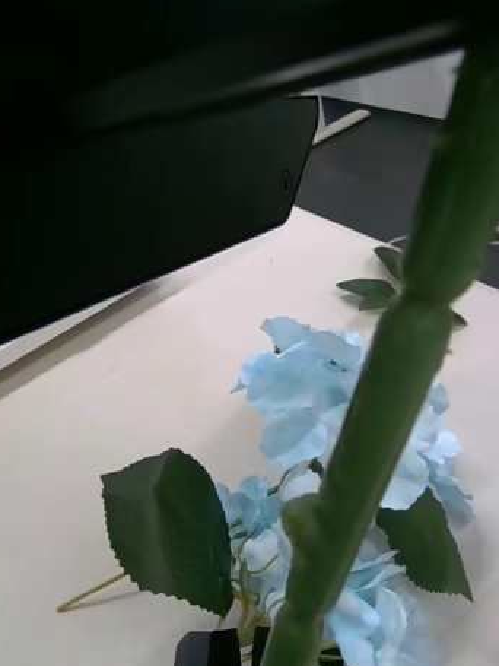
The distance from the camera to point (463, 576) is 10.7 inches.
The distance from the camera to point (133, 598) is 14.4 inches.
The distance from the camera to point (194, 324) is 23.1 inches.
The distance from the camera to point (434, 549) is 11.2 inches.
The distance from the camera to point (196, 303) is 24.3 inches.
